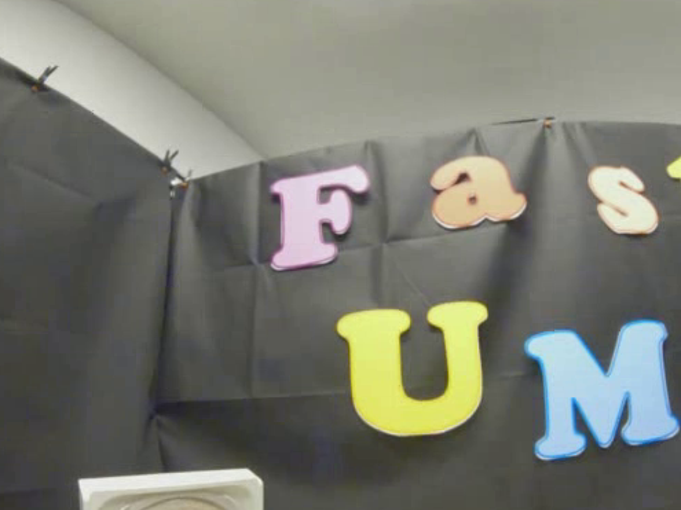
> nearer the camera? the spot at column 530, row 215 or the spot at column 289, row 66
spot at column 530, row 215
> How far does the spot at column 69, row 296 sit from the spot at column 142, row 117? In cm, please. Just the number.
199.8
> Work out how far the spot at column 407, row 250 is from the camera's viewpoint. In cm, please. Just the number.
108.5
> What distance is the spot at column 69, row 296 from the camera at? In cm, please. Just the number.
89.1
